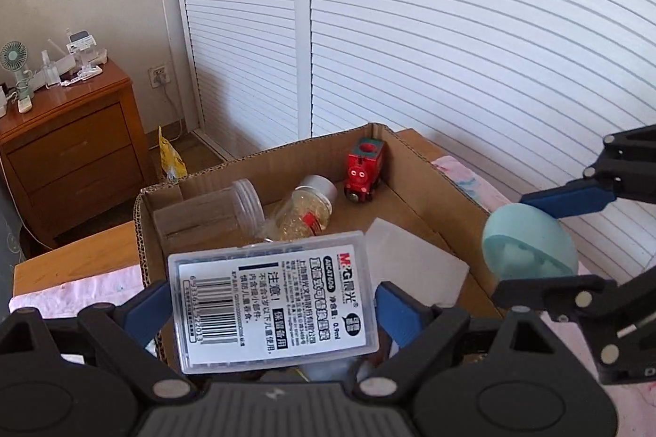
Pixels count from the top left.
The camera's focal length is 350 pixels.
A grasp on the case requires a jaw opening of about 5.2 centimeters.
